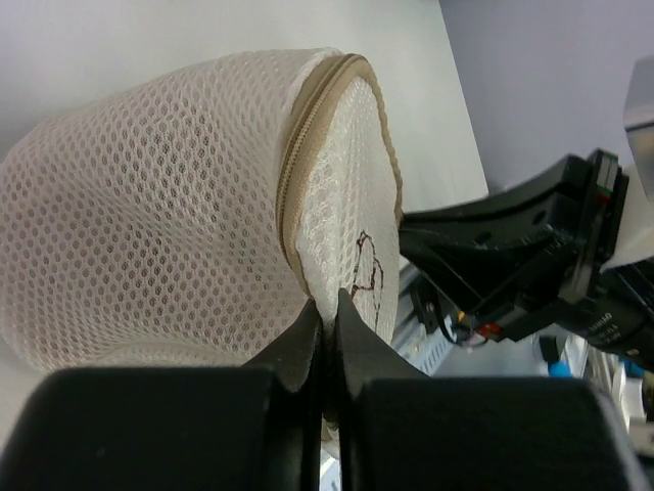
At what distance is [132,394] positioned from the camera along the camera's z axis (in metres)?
0.033

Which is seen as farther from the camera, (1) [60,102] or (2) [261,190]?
(1) [60,102]

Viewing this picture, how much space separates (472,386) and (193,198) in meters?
0.123

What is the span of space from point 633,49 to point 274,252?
0.701m

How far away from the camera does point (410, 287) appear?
47.5 centimetres

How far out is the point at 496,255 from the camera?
19.8 cm

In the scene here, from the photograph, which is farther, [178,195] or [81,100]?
[81,100]

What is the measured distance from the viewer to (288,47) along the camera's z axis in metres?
0.370

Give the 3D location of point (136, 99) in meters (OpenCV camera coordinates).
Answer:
(-0.068, -0.051, 0.138)

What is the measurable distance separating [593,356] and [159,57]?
1362 mm

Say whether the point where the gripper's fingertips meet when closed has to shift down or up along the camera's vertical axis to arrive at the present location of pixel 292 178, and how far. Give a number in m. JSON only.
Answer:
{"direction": "up", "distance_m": 0.039}

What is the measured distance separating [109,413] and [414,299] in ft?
1.512

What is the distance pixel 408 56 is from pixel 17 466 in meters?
0.592

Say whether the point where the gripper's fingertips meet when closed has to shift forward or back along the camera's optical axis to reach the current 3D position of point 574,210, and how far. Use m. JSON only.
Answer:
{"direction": "forward", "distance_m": 0.020}

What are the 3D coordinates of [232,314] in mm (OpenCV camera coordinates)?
(-36, 24, 143)

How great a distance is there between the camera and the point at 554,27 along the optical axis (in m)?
0.624

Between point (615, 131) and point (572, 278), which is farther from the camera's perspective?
point (615, 131)

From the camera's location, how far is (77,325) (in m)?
0.155

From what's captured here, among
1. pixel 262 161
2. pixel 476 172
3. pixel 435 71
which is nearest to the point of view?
pixel 262 161

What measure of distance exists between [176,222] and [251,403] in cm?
12.0

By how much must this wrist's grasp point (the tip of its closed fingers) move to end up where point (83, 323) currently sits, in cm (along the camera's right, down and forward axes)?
(-9.6, 1.1, 0.6)

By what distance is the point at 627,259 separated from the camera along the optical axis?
0.158 meters

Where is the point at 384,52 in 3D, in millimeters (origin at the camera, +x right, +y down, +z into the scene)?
(65, -242, 494)

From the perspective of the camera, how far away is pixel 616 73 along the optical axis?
1.968 ft

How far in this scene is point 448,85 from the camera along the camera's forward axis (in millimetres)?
624

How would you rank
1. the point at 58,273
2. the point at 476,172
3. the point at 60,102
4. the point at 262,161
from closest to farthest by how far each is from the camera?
the point at 262,161, the point at 58,273, the point at 60,102, the point at 476,172

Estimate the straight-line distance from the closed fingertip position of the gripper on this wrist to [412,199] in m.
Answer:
0.381
